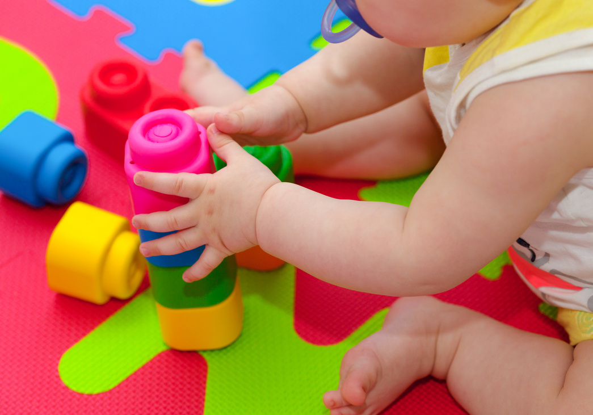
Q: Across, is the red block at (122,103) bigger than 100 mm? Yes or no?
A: No.
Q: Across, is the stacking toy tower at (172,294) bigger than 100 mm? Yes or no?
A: No.
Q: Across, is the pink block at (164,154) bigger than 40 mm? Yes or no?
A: Yes.
